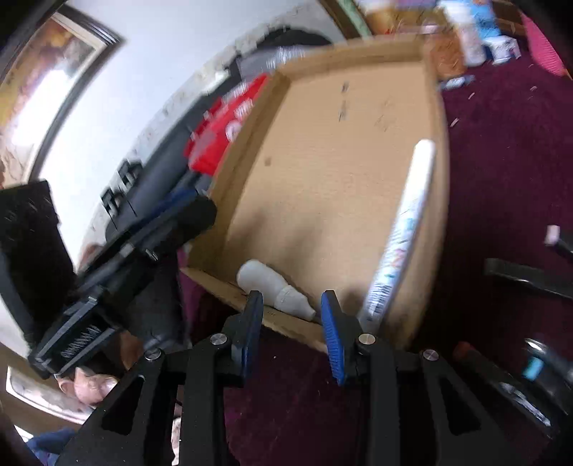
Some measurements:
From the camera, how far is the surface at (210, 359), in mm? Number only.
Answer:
66
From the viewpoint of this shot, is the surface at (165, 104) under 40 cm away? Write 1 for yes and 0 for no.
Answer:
0
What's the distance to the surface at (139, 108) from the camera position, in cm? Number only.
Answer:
88.0
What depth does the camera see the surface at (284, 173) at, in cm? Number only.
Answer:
20.6
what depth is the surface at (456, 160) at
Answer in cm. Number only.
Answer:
13.3
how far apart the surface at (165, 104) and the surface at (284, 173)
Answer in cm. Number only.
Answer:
126.9
